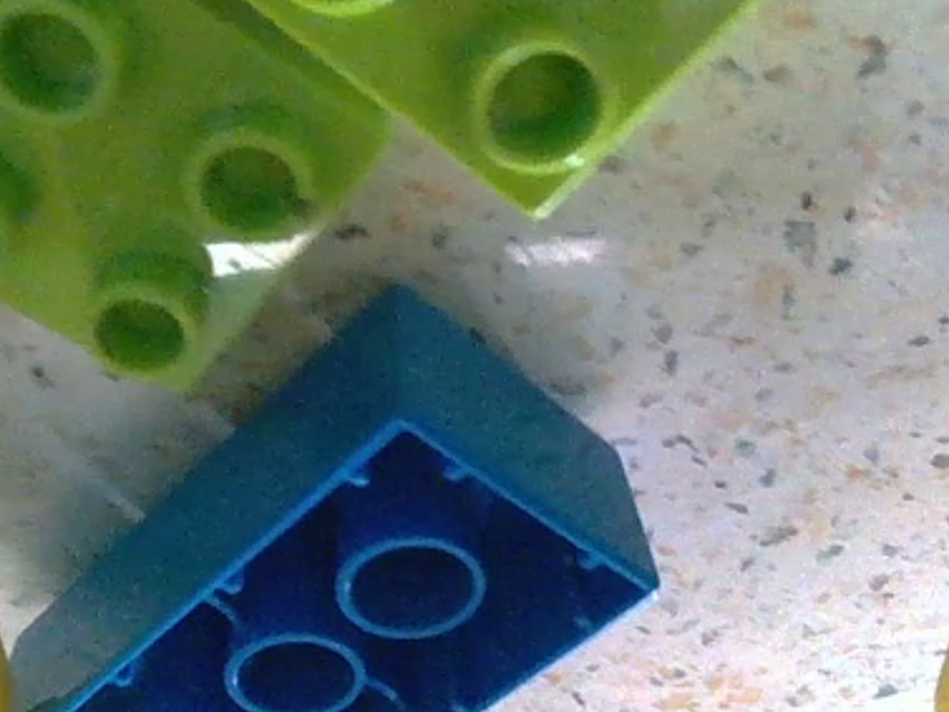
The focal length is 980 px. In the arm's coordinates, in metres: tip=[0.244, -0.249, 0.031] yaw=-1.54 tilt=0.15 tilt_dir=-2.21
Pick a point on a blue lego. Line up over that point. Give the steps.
Blue lego: at (325, 640)
Where the gripper would land: (468, 665)
Error right in the image: about -0.014 m
Error up in the image: about 0.006 m
Image right, in the arm's axes = (cos(yaw), sin(yaw)) = (cos(-1.54), sin(-1.54)) = (0.031, -1.000)
Image up, in the arm's axes = (-sin(yaw), cos(yaw)) = (1.000, 0.031)
Move = error right * image right + error up * image up = -0.014 * (0.031, -1.000) + 0.006 * (1.000, 0.031) = (0.006, 0.014) m
New position = tip + move = (0.244, -0.249) + (0.006, 0.014) = (0.250, -0.235) m
Length of the move = sqrt(0.006^2 + 0.014^2) = 0.015 m
Already lined up (within 0.02 m)? 0.015 < 0.02, so yes
